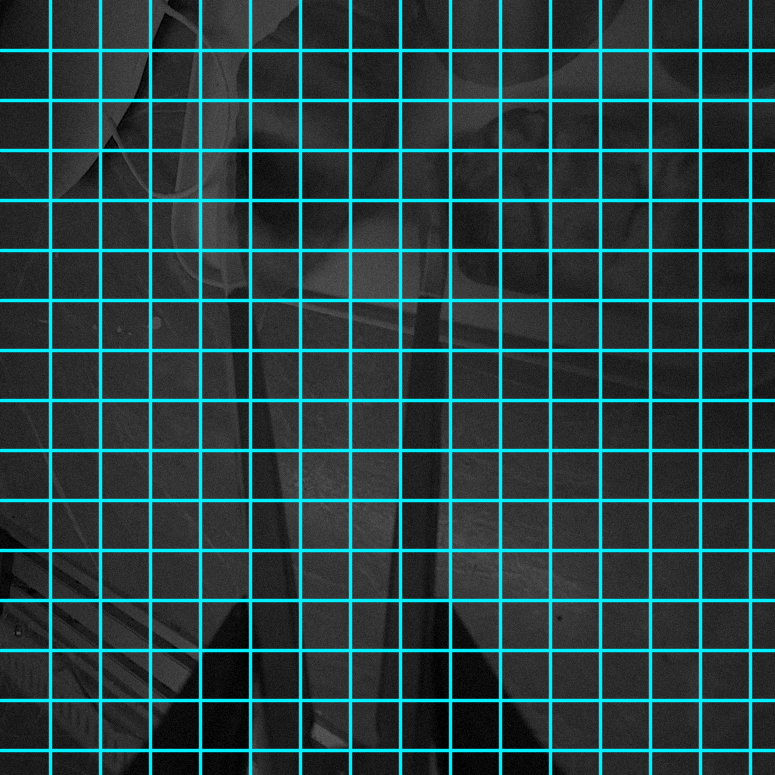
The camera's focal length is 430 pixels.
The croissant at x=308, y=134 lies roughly 16 cm from the fingertips.
